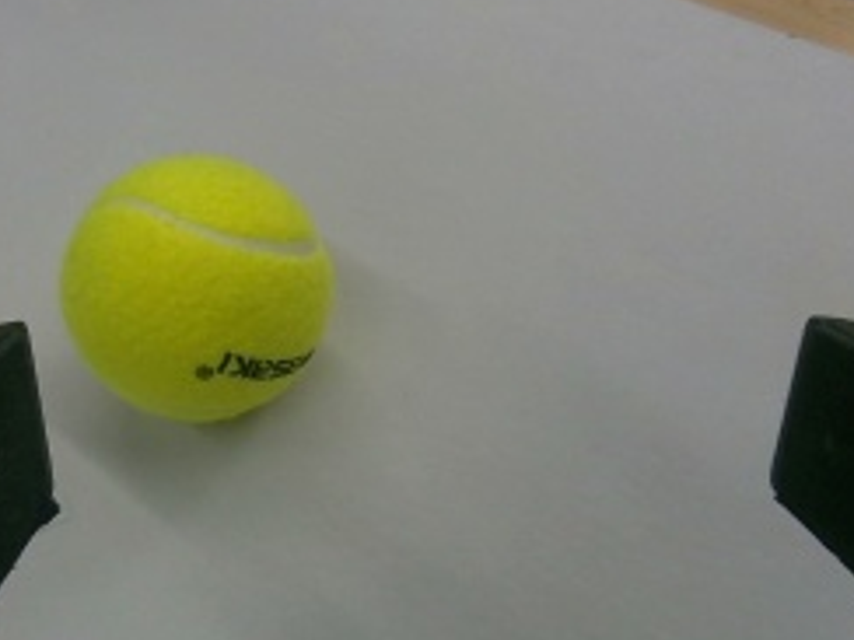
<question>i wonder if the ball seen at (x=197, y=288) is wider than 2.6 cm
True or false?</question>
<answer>true</answer>
